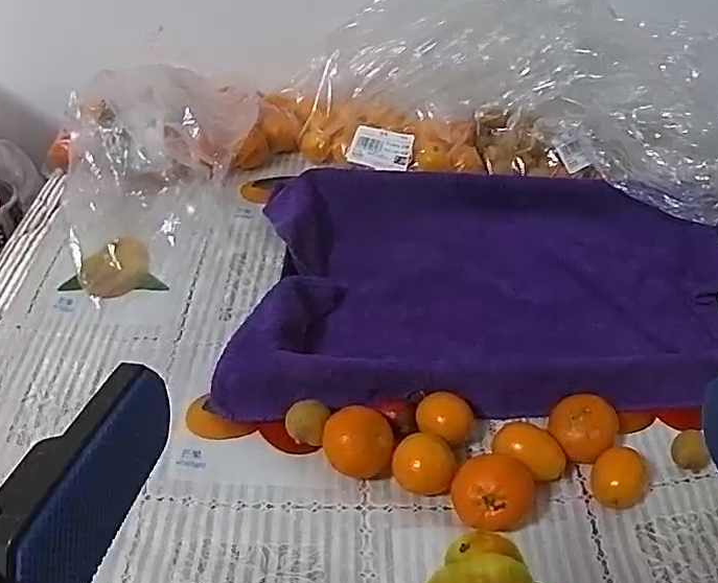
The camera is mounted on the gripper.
Q1. How big is the depth gap between pixel (315, 344) and pixel (30, 513) (centimetres)?
A1. 34.9 cm.

Q2. how far apart pixel (496, 301) and pixel (273, 109)
I need it in centimetres.
A2. 30.4 cm.

Q3. Are the camera and pixel (120, 21) separated by more than 28 cm?
A3. Yes.

Q4. Give me the range from the camera to pixel (273, 109). I need it in centimetres.
A4. 60.9 cm.

Q5. How far back from the lens is pixel (391, 326) (centimetres)?
A5. 43.6 cm.

